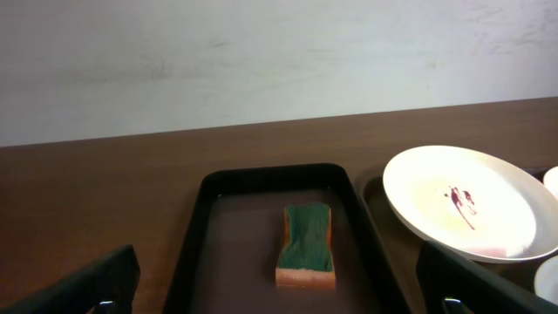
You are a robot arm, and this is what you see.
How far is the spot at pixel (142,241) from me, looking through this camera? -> About 13.3 in.
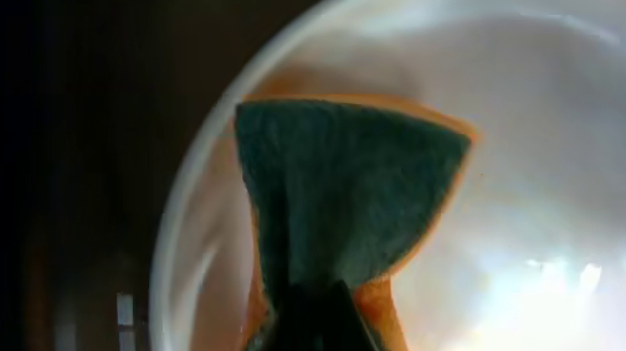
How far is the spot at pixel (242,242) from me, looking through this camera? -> About 4.7 in.
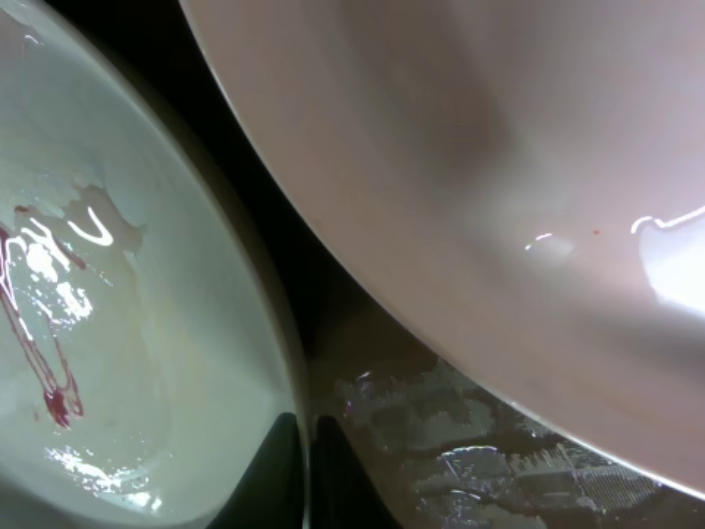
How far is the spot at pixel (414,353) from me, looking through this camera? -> About 4.0 in.
